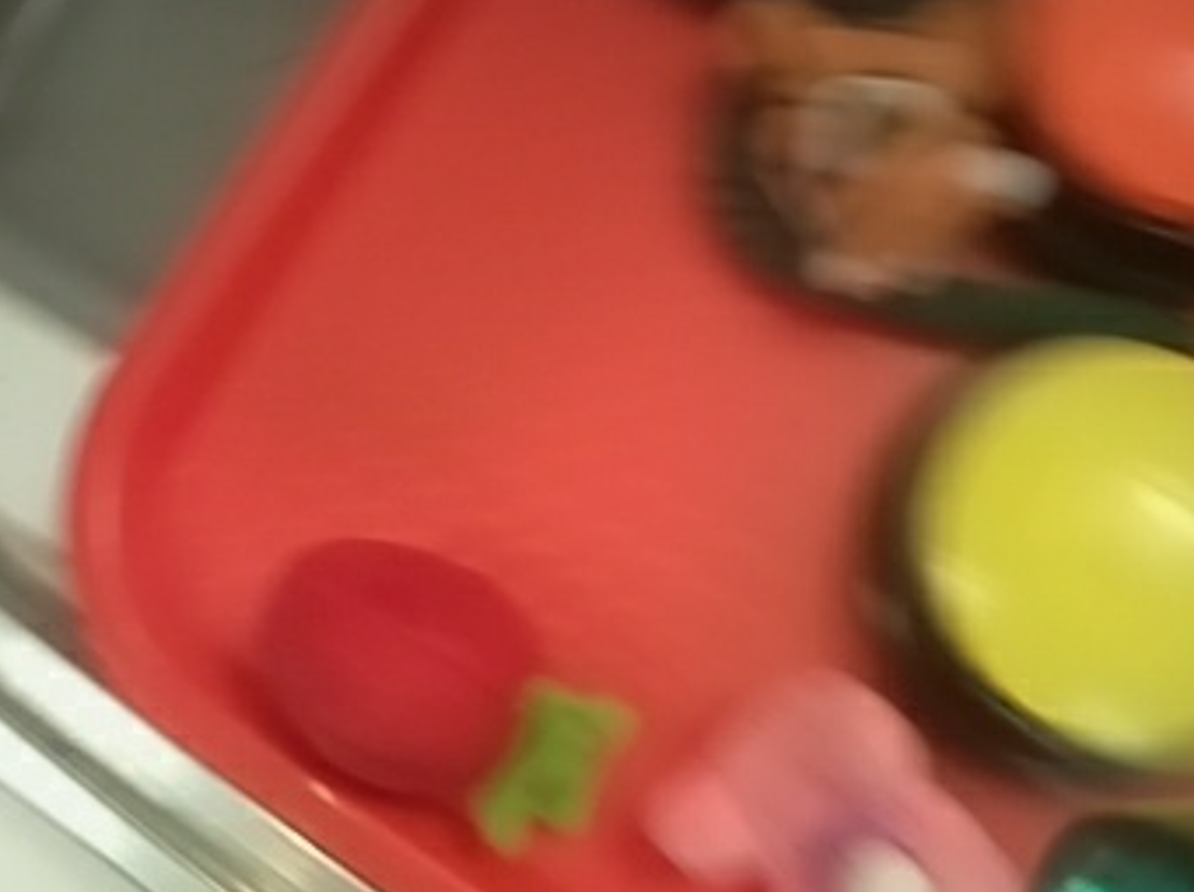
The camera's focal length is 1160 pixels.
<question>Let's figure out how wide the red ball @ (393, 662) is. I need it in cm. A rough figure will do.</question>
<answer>5</answer>
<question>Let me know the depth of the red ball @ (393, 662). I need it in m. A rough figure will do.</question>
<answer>0.20</answer>
